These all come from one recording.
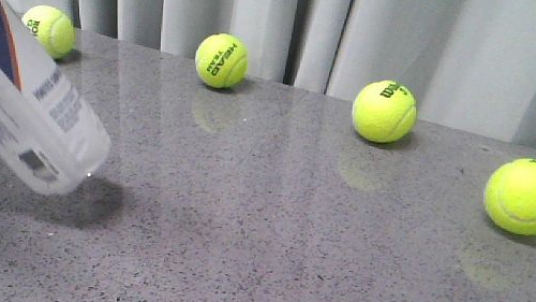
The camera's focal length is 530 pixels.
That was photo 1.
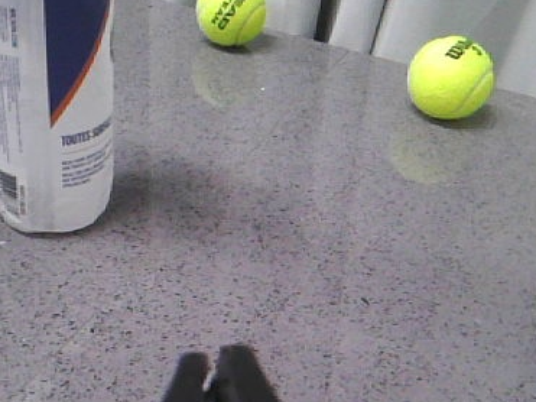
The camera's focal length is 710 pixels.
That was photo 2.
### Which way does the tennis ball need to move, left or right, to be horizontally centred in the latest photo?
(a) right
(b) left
b

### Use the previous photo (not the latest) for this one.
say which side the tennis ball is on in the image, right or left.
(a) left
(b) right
b

